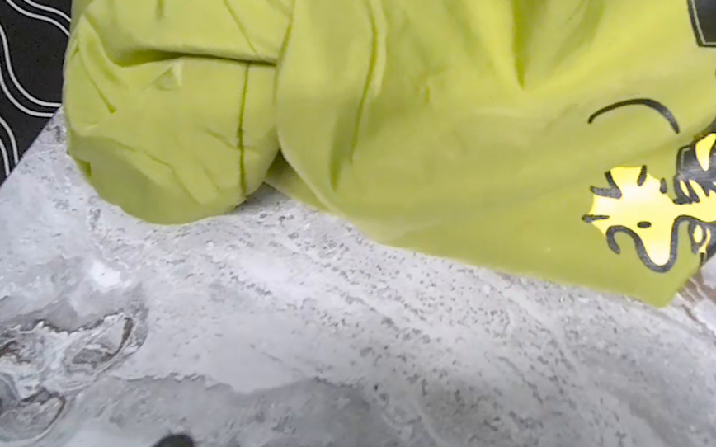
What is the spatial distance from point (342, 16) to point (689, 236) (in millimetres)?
114

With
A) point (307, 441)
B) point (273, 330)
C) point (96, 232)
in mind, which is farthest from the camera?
point (96, 232)

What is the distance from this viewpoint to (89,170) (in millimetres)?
211

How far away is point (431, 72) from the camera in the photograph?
0.481 feet

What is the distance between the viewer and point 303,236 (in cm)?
21.6

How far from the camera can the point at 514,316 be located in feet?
0.555

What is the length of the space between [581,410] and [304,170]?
9.7 centimetres

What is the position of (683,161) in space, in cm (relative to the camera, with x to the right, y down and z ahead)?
(9.6, -1.7, 14.7)

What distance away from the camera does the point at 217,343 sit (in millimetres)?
202

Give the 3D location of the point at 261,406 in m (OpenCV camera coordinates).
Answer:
(-0.027, 0.050, 0.184)

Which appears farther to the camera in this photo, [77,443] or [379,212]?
[77,443]

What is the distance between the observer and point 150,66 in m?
0.176

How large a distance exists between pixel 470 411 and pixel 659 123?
0.303ft

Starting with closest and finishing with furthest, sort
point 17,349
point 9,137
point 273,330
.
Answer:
point 273,330, point 17,349, point 9,137

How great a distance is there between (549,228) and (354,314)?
0.070 meters

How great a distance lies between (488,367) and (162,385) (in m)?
0.105

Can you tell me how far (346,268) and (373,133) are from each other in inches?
2.46

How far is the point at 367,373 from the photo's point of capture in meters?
0.177

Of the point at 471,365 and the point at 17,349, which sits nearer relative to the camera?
the point at 471,365

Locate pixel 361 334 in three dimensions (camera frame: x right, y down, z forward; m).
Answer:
(0.003, 0.032, 0.185)

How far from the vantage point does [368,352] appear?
0.594 feet

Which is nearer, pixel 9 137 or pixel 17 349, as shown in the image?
pixel 17 349

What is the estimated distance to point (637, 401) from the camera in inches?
5.66
